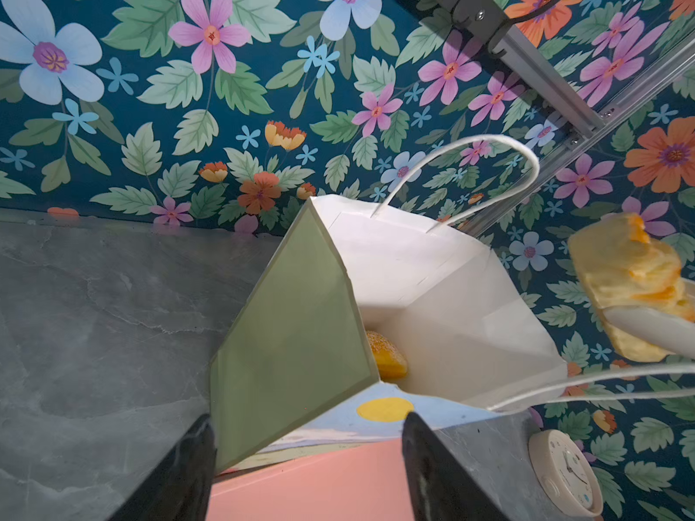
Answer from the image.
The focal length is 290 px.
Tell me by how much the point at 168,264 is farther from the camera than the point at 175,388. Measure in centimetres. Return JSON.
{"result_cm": 7.3}
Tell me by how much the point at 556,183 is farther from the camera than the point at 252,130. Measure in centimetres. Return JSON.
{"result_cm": 34.0}
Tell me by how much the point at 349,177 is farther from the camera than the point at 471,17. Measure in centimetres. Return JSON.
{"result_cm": 17.8}
